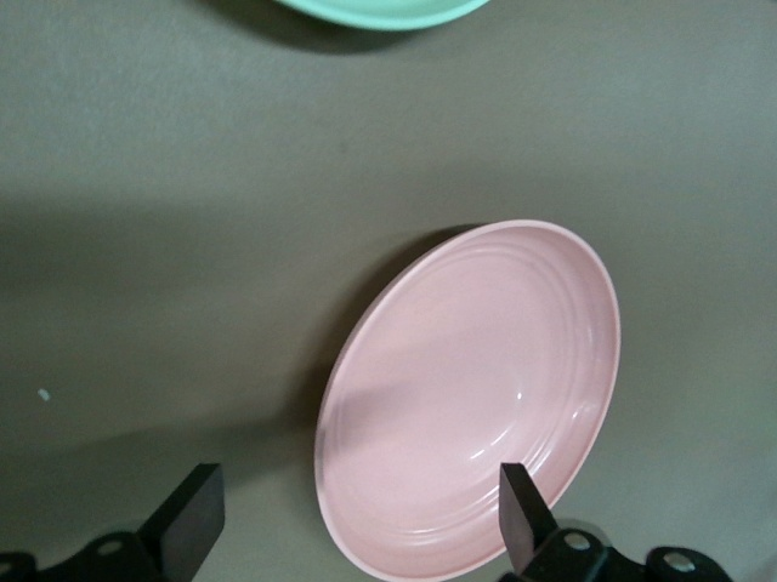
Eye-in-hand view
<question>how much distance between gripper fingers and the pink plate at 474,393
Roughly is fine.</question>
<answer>~11 centimetres</answer>
